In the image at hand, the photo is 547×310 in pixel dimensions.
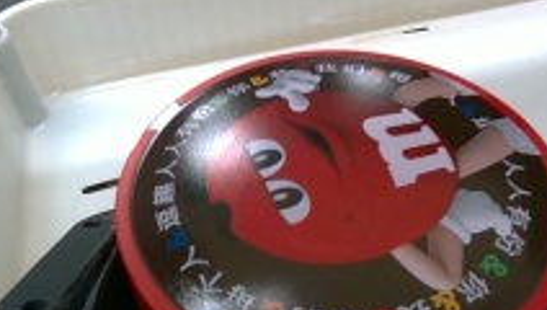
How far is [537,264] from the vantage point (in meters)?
0.063

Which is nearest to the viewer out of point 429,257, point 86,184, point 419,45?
point 429,257

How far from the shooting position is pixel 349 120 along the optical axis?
0.080 metres

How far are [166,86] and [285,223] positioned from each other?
6.78 inches

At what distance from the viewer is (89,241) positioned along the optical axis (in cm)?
8.0

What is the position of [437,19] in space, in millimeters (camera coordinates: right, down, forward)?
(75, -61, 259)

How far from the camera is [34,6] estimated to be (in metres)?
0.207

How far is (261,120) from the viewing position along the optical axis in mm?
81

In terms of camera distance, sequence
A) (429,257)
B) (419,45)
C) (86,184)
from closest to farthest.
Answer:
1. (429,257)
2. (86,184)
3. (419,45)

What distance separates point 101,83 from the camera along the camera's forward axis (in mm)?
231

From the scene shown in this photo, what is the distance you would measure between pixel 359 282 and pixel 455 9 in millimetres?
226

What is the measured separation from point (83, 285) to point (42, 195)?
129 millimetres

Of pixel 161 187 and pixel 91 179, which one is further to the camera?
pixel 91 179

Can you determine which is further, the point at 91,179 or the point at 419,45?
the point at 419,45

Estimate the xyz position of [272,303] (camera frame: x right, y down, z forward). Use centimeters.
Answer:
(0.0, 1.6, 6.0)

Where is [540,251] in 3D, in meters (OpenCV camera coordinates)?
(0.032, 0.011, 0.065)

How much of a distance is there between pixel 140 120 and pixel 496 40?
0.155m

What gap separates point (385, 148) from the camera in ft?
0.249

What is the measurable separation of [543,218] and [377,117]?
0.026 metres

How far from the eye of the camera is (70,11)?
0.214 m

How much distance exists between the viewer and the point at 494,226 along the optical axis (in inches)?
2.62

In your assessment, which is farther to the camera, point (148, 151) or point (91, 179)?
point (91, 179)
